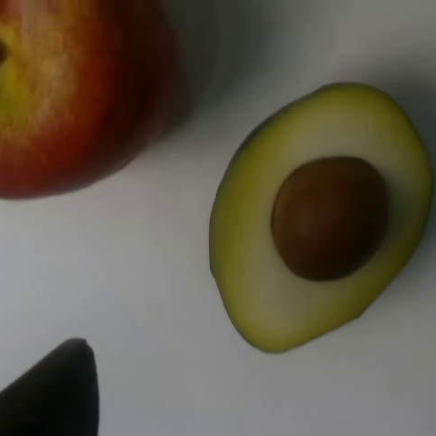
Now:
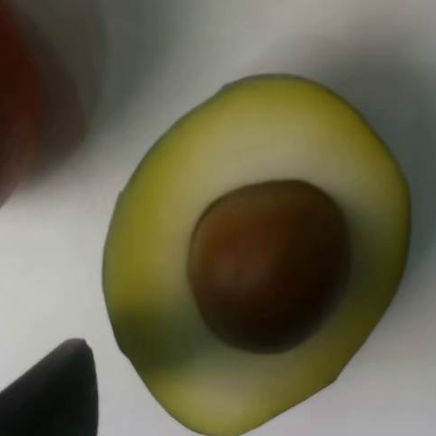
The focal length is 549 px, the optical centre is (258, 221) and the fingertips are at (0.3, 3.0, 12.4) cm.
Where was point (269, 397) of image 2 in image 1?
[311, 321]
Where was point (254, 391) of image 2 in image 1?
[301, 314]
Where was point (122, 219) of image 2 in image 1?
[233, 173]
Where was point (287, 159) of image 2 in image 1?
[355, 143]
